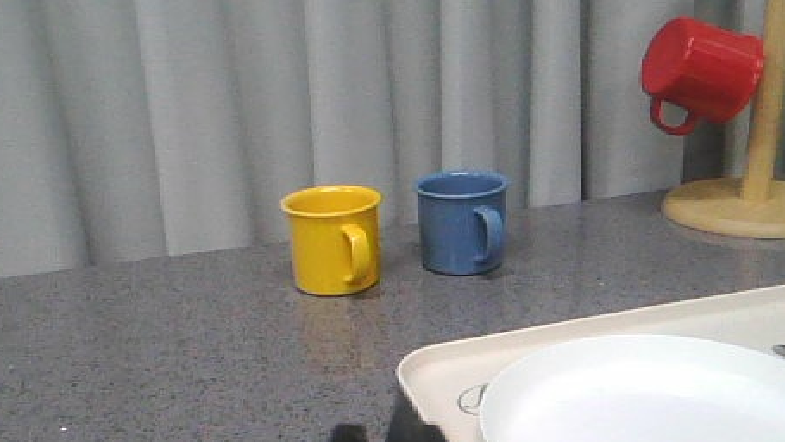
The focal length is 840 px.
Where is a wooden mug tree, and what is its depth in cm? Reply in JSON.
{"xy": [753, 204], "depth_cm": 76.0}
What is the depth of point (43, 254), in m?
0.726
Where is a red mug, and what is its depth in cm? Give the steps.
Location: (703, 66)
Endpoints: (642, 63), (751, 96)
Size in the image = sqrt((751 - 642)^2 + (96 - 63)^2) = 114 px
Physical size ≈ 9.4 cm
Distance from the camera = focal length * physical size / size in the image = 840 * 9.4 / 114 = 69.3 cm
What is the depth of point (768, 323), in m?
0.550
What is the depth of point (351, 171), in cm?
77.0
